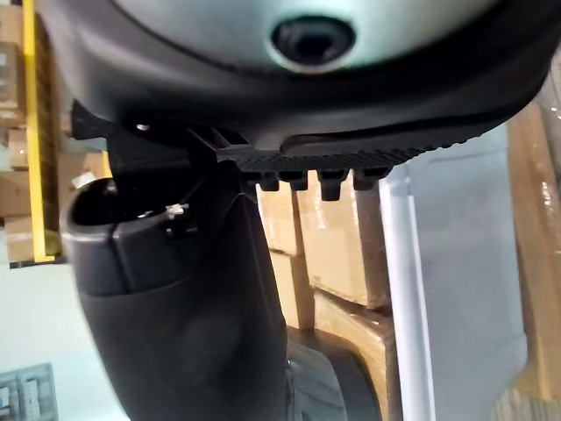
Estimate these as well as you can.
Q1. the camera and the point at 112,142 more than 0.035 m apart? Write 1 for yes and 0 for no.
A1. 1

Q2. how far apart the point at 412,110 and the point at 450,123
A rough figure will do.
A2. 0.01 m

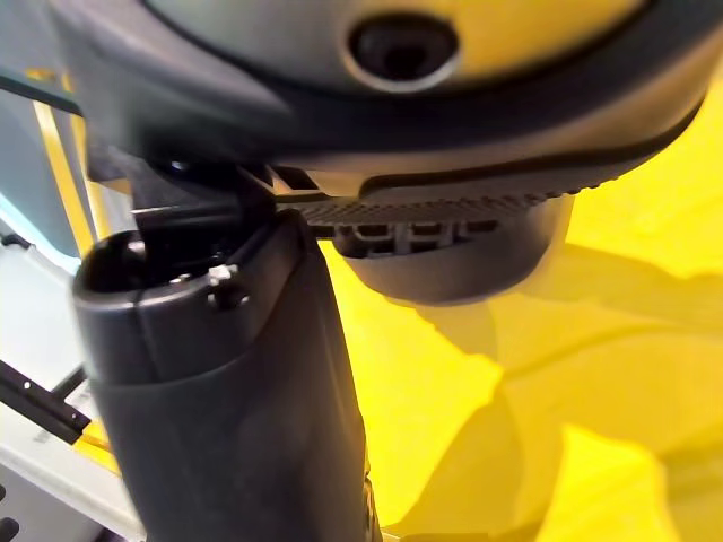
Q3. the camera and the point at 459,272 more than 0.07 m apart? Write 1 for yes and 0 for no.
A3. 1

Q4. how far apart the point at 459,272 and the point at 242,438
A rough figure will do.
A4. 0.12 m

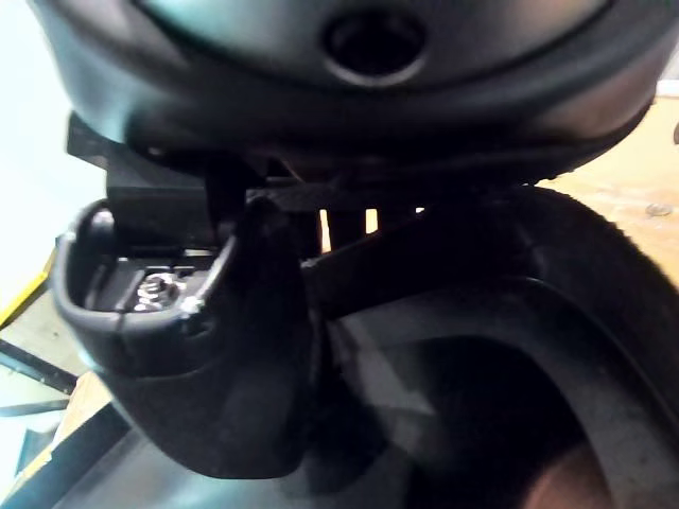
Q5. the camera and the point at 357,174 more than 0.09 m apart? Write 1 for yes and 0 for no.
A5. 0

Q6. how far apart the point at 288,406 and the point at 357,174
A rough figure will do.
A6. 0.06 m

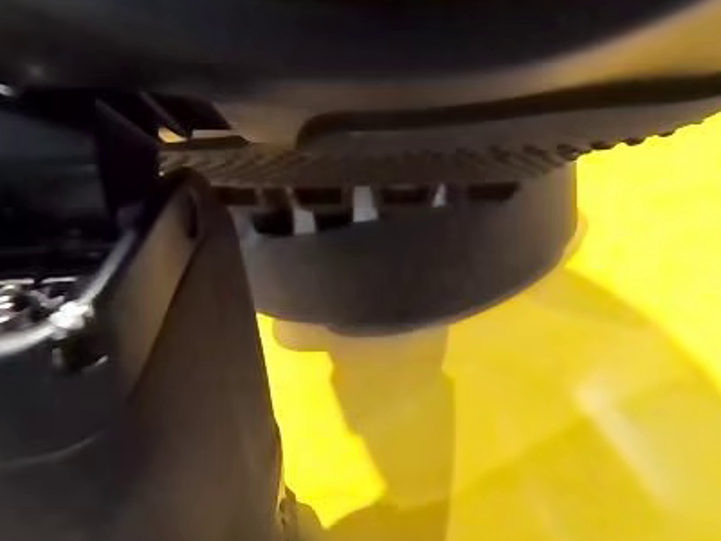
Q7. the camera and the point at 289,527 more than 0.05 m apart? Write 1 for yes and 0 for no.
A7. 1

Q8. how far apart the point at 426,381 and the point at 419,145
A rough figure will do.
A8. 0.08 m

